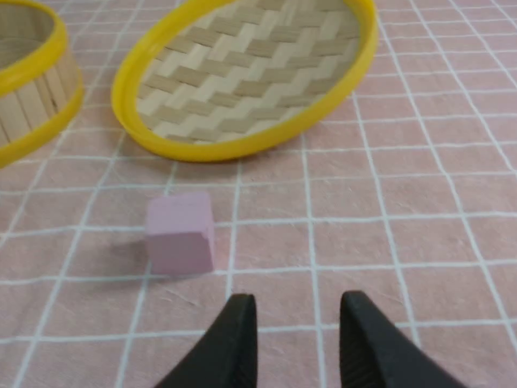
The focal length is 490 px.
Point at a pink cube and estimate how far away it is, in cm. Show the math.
Position in the image: (180, 233)
Edges: (178, 194), (181, 274)
Apparent size = √((181 − 178)² + (274 − 194)²) = 80 px
True size ≈ 4.5 cm
Distance from the camera = focal length × true size / apparent size = 490 × 4.5 / 80 = 27.6 cm
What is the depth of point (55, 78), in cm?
38.7
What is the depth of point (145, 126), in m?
0.39
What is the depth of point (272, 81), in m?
0.40
